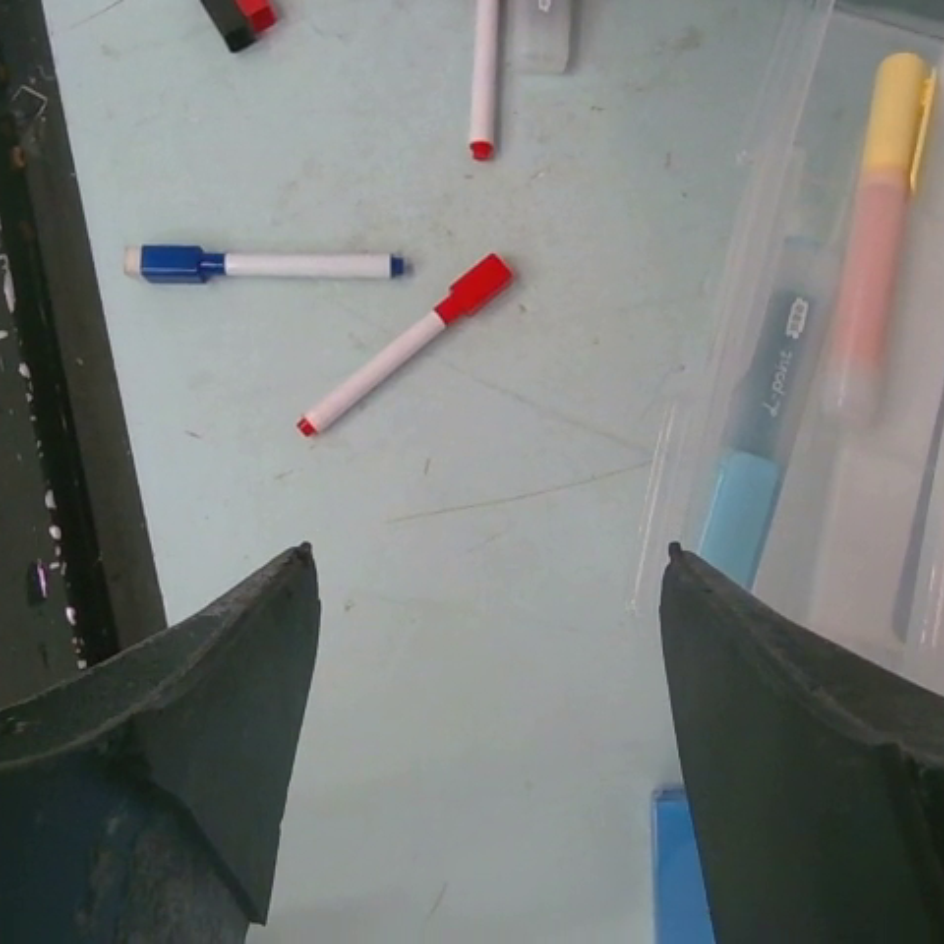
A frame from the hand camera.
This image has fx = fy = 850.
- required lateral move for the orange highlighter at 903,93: right
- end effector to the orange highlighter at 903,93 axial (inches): 7
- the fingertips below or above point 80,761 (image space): above
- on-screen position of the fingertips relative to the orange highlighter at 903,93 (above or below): below
